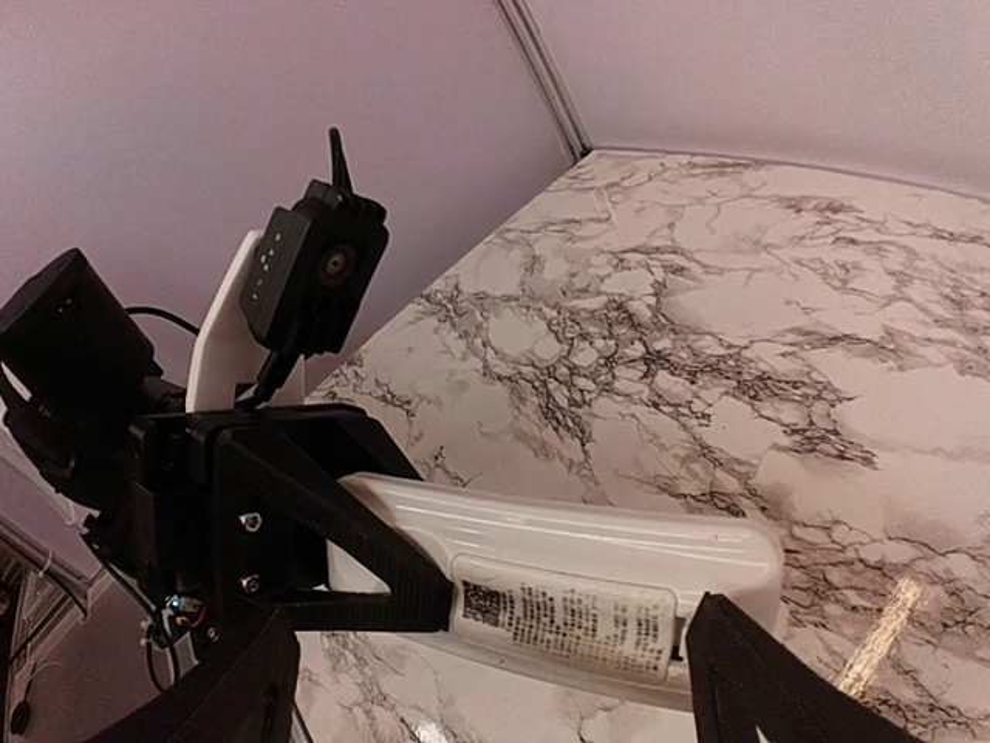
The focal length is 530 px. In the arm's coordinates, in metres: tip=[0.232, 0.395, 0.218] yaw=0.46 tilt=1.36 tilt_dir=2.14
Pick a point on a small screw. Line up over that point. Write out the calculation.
Small screw: pixel (249, 519)
Spot straight below the gripper: (549, 672)
Offset right in the image ≈ -0.074 m
Offset up in the image ≈ 0.041 m
Image right, in the arm's axes = (cos(yaw), sin(yaw)) = (cos(0.46), sin(0.46)) = (0.896, 0.444)
Image up, in the arm's axes = (-sin(yaw), cos(yaw)) = (-0.444, 0.896)
Move = offset right × image right + offset up × image up = -0.074 × (0.896, 0.444) + 0.041 × (-0.444, 0.896) = (-0.085, 0.004) m
Goal = tip + move = (0.232, 0.395) + (-0.085, 0.004) = (0.147, 0.399) m
Length of the move = √((-0.085)² + 0.004²) = 0.085 m
Lined up before moving (within 0.02 m)? 0.085 ≥ 0.02, so no
